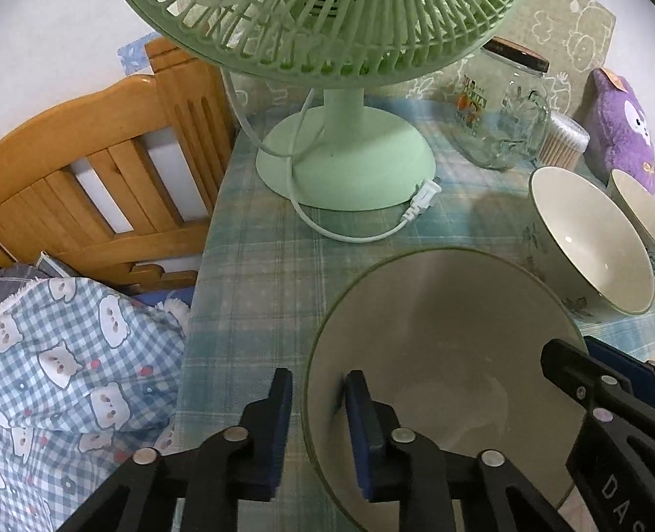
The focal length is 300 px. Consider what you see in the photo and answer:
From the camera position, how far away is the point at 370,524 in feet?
0.229

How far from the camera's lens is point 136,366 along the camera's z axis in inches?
16.20

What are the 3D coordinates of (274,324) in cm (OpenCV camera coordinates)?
(-3.3, 3.6, 18.2)

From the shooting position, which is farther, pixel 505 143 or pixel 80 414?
pixel 80 414

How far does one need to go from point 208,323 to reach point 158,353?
12.76 inches

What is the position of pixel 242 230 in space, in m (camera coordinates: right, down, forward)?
(-0.066, -0.029, 0.229)

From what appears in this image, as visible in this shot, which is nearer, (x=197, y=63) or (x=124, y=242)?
(x=197, y=63)

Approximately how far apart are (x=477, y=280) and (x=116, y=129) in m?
0.440

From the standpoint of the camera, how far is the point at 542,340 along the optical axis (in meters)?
0.115

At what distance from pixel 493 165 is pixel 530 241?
14.9 centimetres

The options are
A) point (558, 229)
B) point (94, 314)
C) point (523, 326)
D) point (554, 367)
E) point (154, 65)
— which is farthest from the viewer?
point (94, 314)

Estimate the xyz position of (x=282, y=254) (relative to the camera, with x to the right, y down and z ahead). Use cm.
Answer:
(-3.2, -0.8, 21.3)

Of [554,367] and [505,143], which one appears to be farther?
[505,143]

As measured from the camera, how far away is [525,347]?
12.3 centimetres

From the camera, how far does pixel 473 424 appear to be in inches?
5.12

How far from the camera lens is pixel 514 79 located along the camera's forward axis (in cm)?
19.2

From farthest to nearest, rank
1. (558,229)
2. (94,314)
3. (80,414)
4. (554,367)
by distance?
(94,314) > (80,414) > (558,229) > (554,367)

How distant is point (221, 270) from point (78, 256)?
55.5cm

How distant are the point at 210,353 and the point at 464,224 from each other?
0.711ft

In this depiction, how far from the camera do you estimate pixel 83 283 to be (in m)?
0.464

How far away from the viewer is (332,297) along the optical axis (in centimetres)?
19.2

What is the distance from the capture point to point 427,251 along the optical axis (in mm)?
127

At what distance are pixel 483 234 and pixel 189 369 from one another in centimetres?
24.2
